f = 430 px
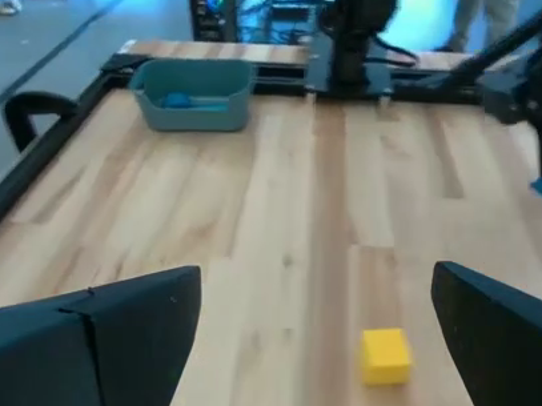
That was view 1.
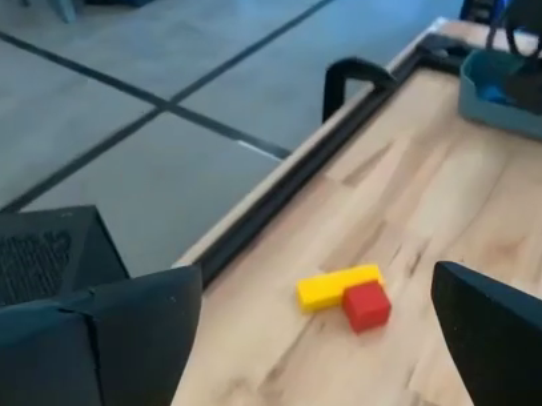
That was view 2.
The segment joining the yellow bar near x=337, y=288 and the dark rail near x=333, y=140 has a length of 22.1 centimetres.
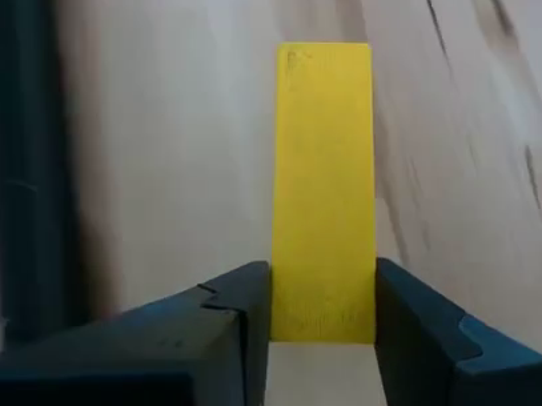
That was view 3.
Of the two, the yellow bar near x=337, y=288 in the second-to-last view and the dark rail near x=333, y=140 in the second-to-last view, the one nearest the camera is the yellow bar.
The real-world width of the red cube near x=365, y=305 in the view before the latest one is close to 3.7 centimetres.
